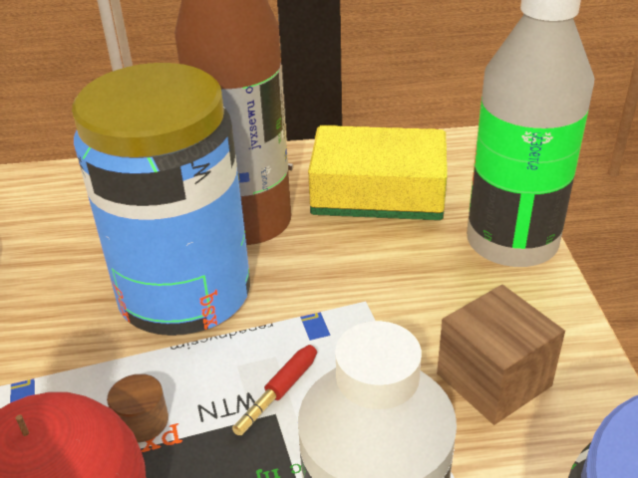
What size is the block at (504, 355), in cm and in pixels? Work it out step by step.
Actual size ≈ 6.4 cm
Endpoints: (455, 311), (543, 390)
Size in pixels = √((543 - 455)² + (390 - 311)²) = 118 px
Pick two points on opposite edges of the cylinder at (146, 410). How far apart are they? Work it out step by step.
Actual size ≈ 3.3 cm
Endpoints: (121, 379), (163, 430)
Size in pixels = √((163 - 121)² + (430 - 379)²) = 66 px
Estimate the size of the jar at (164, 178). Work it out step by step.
Actual size ≈ 15.1 cm
Endpoints: (134, 65), (205, 329)
Size in pixels = √((205 - 134)² + (329 - 65)²) = 273 px
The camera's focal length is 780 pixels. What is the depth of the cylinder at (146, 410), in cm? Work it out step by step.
Distance from the camera = focal length × actual size / size in pixels = 780 × 3.3 / 66 = 39.0 cm
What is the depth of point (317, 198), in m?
0.53
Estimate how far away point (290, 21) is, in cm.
190.7
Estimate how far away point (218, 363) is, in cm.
43.5
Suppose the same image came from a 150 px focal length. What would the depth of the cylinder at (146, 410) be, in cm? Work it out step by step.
Distance from the camera = focal length × actual size / size in pixels = 150 × 3.3 / 66 = 7.5 cm
